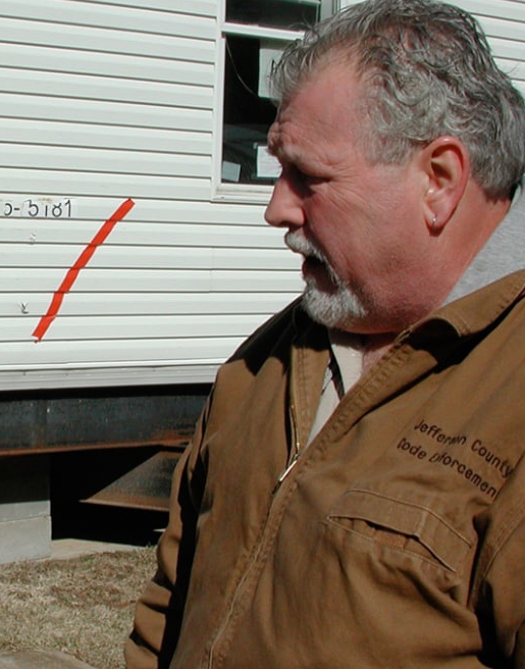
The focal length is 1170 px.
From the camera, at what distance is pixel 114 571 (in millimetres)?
5940

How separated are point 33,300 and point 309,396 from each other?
4177 millimetres

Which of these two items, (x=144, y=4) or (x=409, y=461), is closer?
(x=409, y=461)

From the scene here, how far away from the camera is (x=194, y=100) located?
6.18m

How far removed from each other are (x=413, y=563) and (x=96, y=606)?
4.12 meters

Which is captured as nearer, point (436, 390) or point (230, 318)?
point (436, 390)

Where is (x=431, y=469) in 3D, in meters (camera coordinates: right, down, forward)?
(0.22, 0.18, 1.54)

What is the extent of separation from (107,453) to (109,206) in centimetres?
132

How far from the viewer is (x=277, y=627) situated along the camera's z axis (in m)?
1.62

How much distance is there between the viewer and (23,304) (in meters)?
5.83

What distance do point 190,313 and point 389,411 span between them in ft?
15.1

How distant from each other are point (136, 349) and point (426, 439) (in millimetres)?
4575

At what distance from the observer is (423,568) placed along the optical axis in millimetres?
1490

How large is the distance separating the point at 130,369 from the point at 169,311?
393mm

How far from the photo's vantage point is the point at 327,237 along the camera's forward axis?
6.09 ft

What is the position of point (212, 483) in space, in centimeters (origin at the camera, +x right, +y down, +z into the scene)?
(-8, 25, 194)

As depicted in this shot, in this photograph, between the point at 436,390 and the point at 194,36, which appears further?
the point at 194,36

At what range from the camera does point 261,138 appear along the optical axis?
21.4 ft

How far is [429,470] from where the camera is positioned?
5.06ft

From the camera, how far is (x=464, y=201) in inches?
69.1

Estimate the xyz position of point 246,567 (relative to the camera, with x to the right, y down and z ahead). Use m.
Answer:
(-0.02, 0.35, 1.74)
